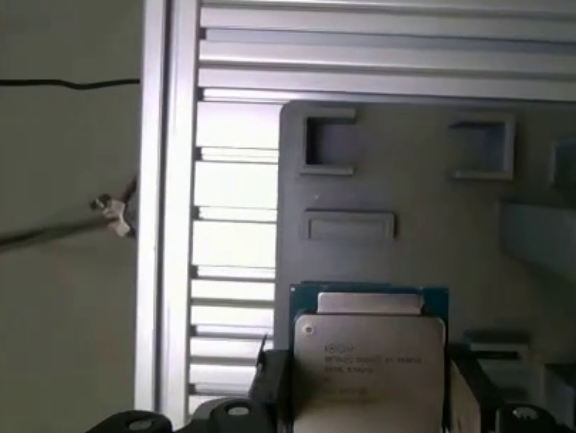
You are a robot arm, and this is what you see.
further back: the cpu near x=366, y=379 or pixel x=247, y=205: Pixel x=247, y=205
pixel x=64, y=53 distance to camera: 122.3 centimeters
depth reading for the grey fixture plate near x=437, y=193: 36.0 centimeters
farther from lens, pixel x=67, y=240 or pixel x=200, y=393: Pixel x=67, y=240
distance between the cpu near x=366, y=379 and the grey fixture plate near x=437, y=193: 22.4 centimeters
pixel x=200, y=393 to pixel x=26, y=337 straight line: 103.2 centimeters
pixel x=26, y=337 vs pixel x=176, y=91 closest: Pixel x=176, y=91
sensor-to-pixel x=180, y=311 distance: 38.5 centimeters
